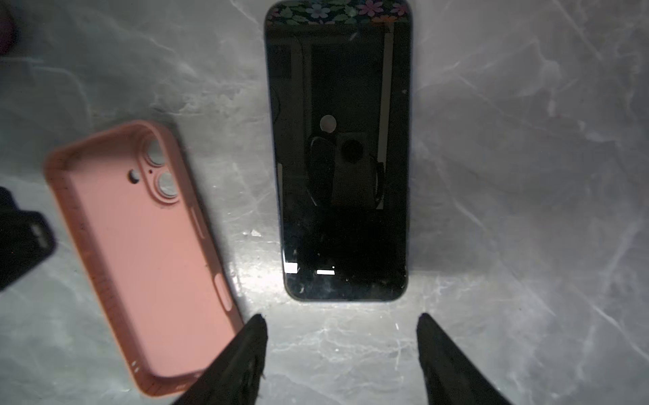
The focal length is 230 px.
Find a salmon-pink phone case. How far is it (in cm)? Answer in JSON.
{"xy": [136, 225], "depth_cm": 13.8}
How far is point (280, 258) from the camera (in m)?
0.14
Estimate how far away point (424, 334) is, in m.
0.09
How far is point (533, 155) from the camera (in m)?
0.12
